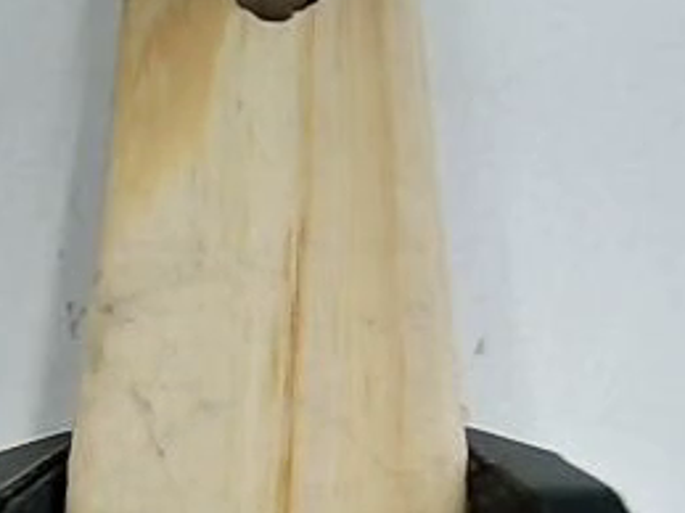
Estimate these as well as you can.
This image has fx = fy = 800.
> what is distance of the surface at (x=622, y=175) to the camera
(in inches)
5.4 inches
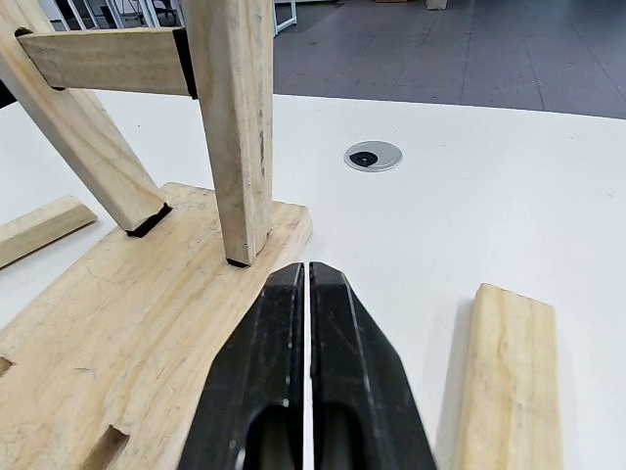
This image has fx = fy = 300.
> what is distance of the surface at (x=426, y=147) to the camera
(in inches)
12.2 inches
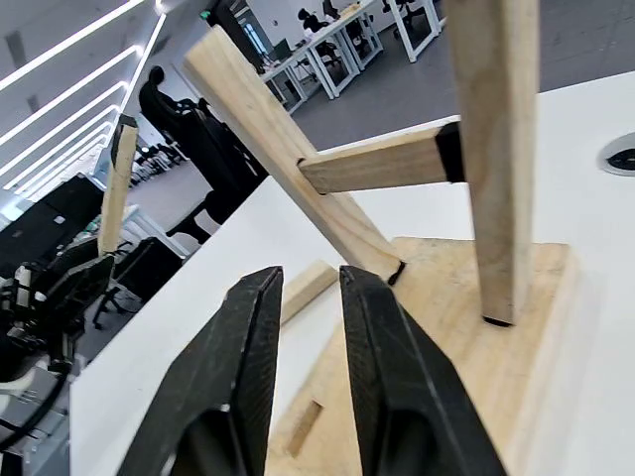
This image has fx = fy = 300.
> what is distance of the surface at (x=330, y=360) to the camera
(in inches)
9.5 inches
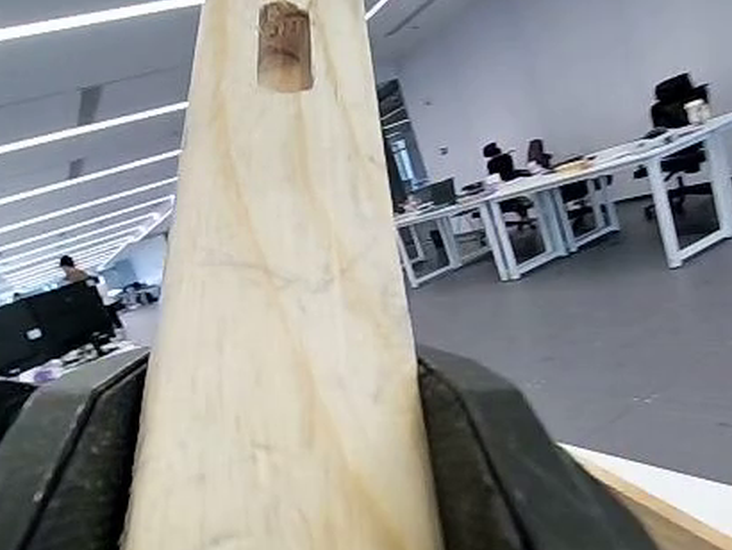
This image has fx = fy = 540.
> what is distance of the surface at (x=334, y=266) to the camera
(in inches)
3.5 inches
